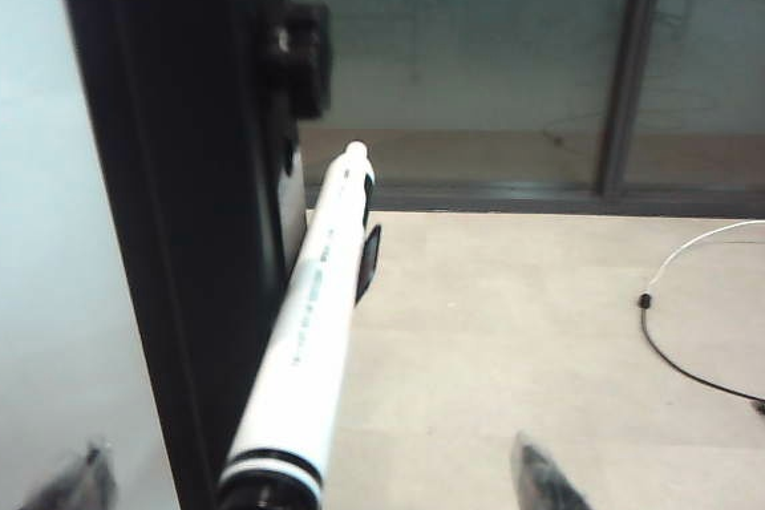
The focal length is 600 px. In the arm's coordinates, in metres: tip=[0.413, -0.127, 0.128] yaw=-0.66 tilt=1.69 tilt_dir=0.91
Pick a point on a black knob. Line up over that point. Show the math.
Black knob: pixel (299, 41)
Where the gripper would land: (313, 457)
Offset right in the image: about -0.005 m
Offset up in the image: about 0.041 m
Image right, in the arm's axes = (cos(yaw), sin(yaw)) = (cos(-0.66), sin(-0.66)) = (0.790, -0.613)
Image up, in the arm's axes = (-sin(yaw), cos(yaw)) = (0.613, 0.790)
Move = offset right * image right + offset up * image up = -0.005 * (0.790, -0.613) + 0.041 * (0.613, 0.790) = (0.021, 0.035) m
Target = tip + move = (0.413, -0.127) + (0.021, 0.035) = (0.434, -0.092) m
Distance to move = sqrt(0.021^2 + 0.035^2) = 0.041 m
Lined up to begin with (within 0.02 m)? 0.041 >= 0.02, so no
